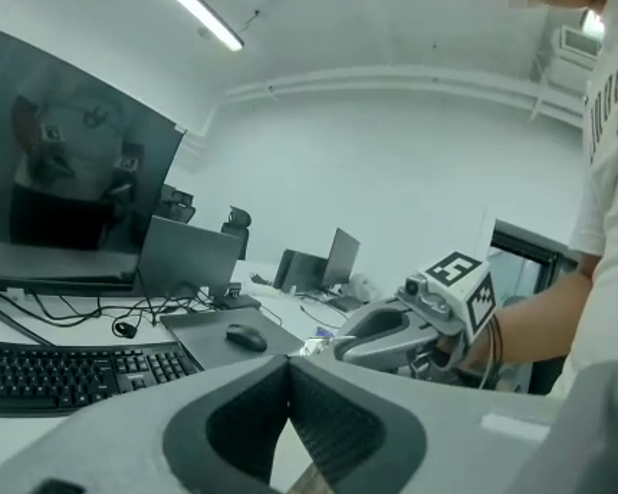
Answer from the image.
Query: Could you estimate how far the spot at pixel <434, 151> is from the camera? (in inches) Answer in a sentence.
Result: The z-distance from the camera to the spot at pixel <434, 151> is 73.5 inches.
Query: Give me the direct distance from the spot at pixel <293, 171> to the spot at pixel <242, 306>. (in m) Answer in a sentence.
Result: distance from the spot at pixel <293, 171> to the spot at pixel <242, 306> is roughly 2.088 meters
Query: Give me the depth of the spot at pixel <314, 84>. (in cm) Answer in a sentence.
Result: The spot at pixel <314, 84> is at a depth of 225.0 centimeters.
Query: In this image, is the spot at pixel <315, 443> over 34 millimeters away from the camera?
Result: Yep
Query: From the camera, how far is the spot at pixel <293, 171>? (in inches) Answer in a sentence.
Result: The spot at pixel <293, 171> lies at roughly 99.3 inches from the camera.
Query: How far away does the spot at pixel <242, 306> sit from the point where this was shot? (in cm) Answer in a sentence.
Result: The depth of the spot at pixel <242, 306> is 77.0 centimeters.
